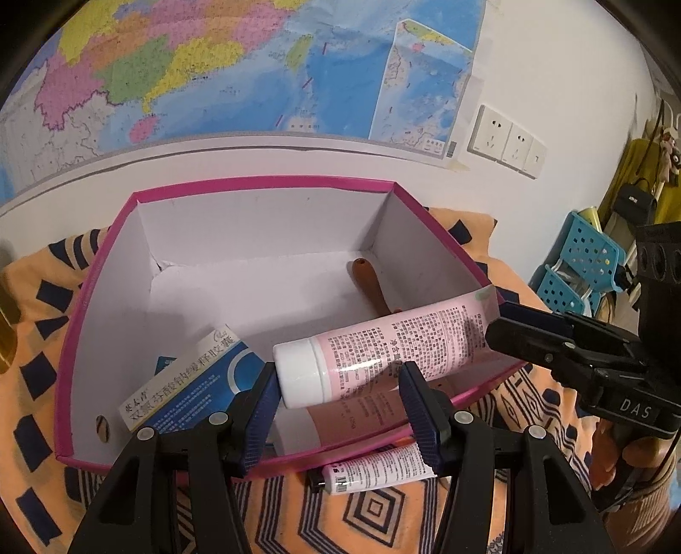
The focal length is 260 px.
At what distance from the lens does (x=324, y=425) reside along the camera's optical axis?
0.188m

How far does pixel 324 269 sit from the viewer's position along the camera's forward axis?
0.310 meters

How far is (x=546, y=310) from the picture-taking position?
360 mm

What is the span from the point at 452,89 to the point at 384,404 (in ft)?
1.317

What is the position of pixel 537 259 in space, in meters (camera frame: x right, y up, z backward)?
(0.633, 0.132, -0.669)

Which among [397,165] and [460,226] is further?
[460,226]

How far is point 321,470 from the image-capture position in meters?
0.155

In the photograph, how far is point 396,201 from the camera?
0.932 ft

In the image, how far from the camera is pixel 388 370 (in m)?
0.119

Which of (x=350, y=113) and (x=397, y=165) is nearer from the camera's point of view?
(x=350, y=113)

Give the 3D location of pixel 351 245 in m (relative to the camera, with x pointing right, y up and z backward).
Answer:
(0.012, 0.070, -0.335)

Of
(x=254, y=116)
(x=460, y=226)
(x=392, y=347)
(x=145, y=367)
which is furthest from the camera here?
(x=460, y=226)

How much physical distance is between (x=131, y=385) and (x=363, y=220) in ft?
0.988

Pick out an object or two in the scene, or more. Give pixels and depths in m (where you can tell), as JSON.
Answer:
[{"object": "small white tube", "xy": [374, 471], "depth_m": 0.155}, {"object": "pink box", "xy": [85, 298]}, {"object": "pink tube", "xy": [396, 351], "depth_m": 0.121}]

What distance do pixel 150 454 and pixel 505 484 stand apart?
0.876 ft

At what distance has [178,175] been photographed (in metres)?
0.236

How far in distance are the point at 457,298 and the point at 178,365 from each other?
186mm

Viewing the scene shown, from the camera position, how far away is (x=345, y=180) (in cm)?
26.2
